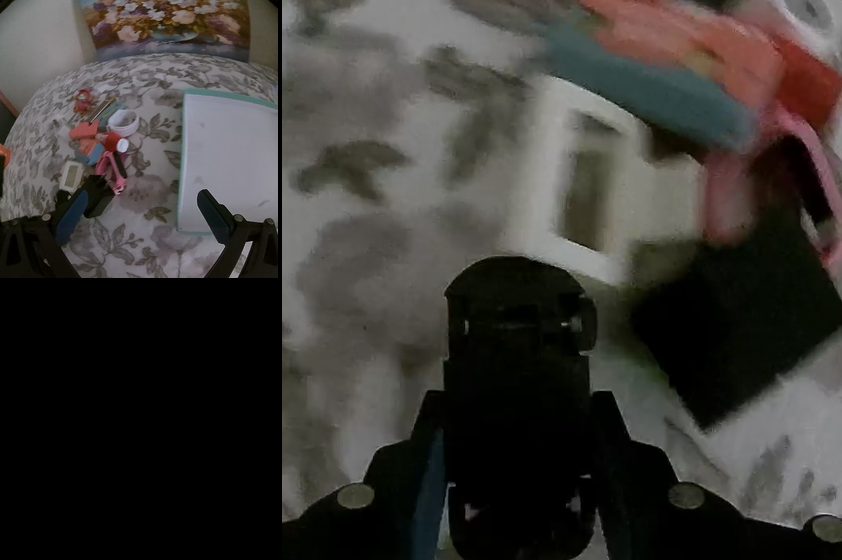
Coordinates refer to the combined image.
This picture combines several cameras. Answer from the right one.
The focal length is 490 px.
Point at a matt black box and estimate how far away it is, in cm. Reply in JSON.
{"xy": [740, 323], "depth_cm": 10.5}
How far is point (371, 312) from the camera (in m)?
0.118
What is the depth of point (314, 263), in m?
0.118
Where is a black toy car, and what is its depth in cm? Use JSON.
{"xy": [517, 410], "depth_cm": 10.3}
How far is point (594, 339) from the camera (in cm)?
11.1
